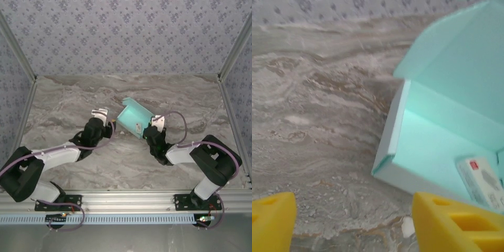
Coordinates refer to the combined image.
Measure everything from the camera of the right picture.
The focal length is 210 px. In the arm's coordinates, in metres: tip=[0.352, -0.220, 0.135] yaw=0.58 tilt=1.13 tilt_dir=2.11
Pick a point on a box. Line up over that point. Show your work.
Box: pixel (442, 152)
Where the gripper would land: (343, 247)
Error right in the image ≈ 0.110 m
Error up in the image ≈ 0.094 m
Image right, in the arm's axes = (cos(yaw), sin(yaw)) = (cos(0.58), sin(0.58)) = (0.836, 0.548)
Image up, in the arm's axes = (-sin(yaw), cos(yaw)) = (-0.548, 0.836)
Move = error right × image right + error up × image up = 0.110 × (0.836, 0.548) + 0.094 × (-0.548, 0.836) = (0.040, 0.139) m
Goal = tip + move = (0.352, -0.220) + (0.040, 0.139) = (0.392, -0.081) m
Distance to move = √(0.040² + 0.139²) = 0.145 m
Lined up to begin with (within 0.02 m)? 0.145 ≥ 0.02, so no
